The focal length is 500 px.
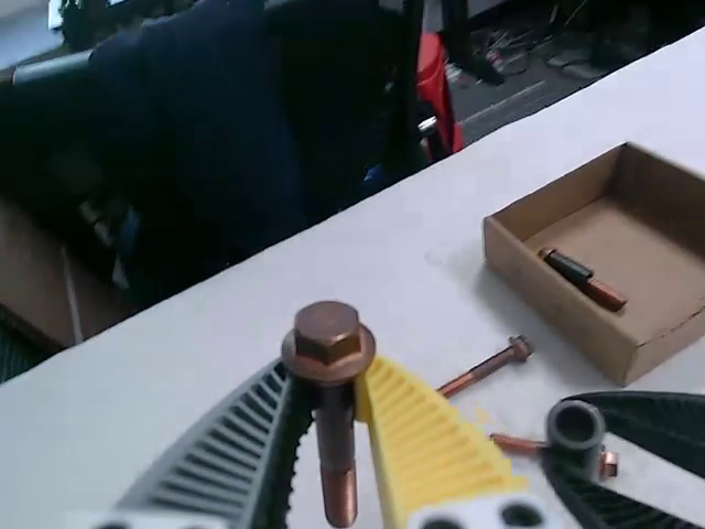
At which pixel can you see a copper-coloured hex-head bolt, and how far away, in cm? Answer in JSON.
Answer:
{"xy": [328, 345], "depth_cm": 10.9}

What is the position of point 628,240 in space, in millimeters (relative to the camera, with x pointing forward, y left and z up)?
(416, -229, 21)

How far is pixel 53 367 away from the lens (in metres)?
0.47

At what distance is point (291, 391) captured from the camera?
0.11m

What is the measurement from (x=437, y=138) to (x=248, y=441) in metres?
0.89

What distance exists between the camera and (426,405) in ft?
0.33

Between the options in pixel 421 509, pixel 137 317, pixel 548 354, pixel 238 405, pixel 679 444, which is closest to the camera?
pixel 421 509

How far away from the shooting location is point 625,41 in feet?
7.31

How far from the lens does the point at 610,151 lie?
42.3cm

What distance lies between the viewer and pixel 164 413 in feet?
1.32

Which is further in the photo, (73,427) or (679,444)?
(73,427)

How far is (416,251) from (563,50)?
2546 mm

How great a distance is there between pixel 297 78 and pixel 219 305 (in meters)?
0.29

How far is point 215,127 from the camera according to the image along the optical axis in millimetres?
496

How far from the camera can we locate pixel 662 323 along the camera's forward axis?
1.174 ft

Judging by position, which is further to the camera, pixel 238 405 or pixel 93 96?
pixel 93 96

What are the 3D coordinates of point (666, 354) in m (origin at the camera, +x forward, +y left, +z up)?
(0.327, -0.205, -0.058)

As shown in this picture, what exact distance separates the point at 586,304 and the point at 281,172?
34.3cm
